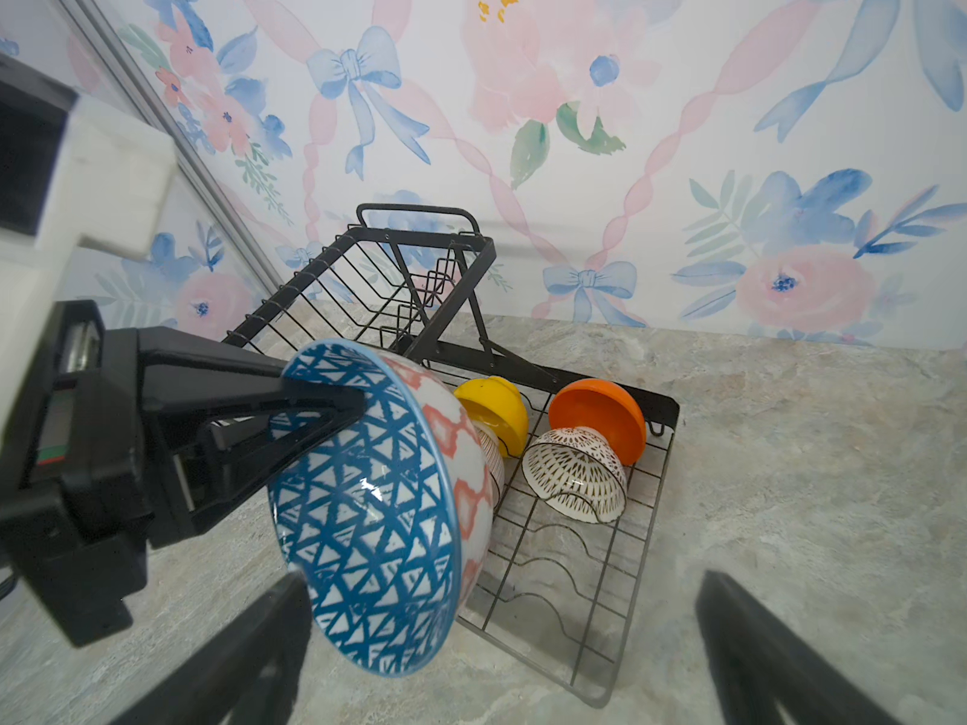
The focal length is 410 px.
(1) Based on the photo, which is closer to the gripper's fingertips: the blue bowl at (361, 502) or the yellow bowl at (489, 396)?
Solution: the blue bowl
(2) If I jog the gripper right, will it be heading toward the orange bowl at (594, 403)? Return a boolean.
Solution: true
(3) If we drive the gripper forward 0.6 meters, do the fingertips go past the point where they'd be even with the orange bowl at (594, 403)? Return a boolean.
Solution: true
